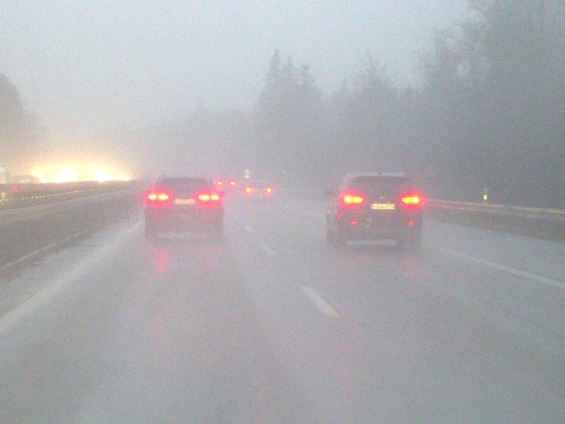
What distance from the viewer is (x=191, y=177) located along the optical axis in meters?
46.0

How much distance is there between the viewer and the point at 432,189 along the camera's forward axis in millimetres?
42061

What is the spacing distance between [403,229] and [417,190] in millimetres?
865

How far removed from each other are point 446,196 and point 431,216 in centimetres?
54

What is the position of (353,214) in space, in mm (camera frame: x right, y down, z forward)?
(1480, 60, 41991)

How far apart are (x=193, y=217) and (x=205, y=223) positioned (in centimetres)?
32

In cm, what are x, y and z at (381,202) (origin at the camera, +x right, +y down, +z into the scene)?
(206, -20, 4195)

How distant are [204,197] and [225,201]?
497 mm

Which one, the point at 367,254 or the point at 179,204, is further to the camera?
the point at 179,204

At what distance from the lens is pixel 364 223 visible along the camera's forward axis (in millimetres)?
42007

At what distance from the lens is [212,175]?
4625 centimetres

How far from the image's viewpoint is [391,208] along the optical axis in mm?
41952

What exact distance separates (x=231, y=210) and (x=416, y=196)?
5.71 m

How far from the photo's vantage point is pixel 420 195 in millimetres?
41998

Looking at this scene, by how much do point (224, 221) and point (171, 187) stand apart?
4.71ft

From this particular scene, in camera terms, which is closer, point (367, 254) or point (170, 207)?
point (367, 254)

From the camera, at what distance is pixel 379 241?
41926 mm

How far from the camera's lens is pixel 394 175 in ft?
138

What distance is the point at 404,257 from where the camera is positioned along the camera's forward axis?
41917 millimetres

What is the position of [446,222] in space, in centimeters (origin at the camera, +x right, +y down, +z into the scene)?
(342, 22, 4200)
